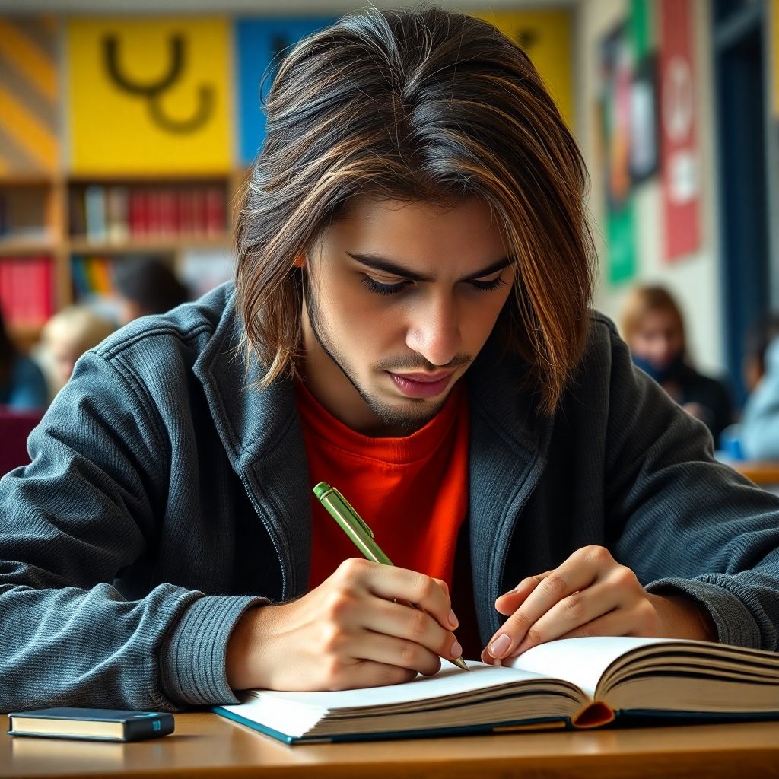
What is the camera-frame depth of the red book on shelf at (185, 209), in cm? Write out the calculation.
Edges: (186, 191), (186, 233)
Physical size across the line of sight ≈ 23.9 cm
Size in pixels = 233 - 191 = 42 px
Focal length ≈ 1220 px
Depth = focal length · physical size / size in pixels = 1220 · 23.9 / 42 = 694.2 cm
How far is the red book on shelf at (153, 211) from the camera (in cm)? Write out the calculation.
Edges: (153, 193), (153, 234)
Physical size across the line of sight ≈ 23.2 cm
Size in pixels = 234 - 193 = 41 px
Depth = focal length · physical size / size in pixels = 1220 · 23.2 / 41 = 690.3 cm
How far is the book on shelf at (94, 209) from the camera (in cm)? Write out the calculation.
Edges: (94, 185), (96, 241)
Physical size across the line of sight ≈ 31.2 cm
Size in pixels = √((96 - 94)² + (241 - 185)²) = 56 px
Depth = focal length · physical size / size in pixels = 1220 · 31.2 / 56 = 679.7 cm
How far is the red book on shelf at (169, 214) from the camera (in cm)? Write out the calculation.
Edges: (167, 189), (172, 233)
Physical size across the line of sight ≈ 25.1 cm
Size in pixels = √((172 - 167)² + (233 - 189)²) = 44 px
Depth = focal length · physical size / size in pixels = 1220 · 25.1 / 44 = 696.0 cm
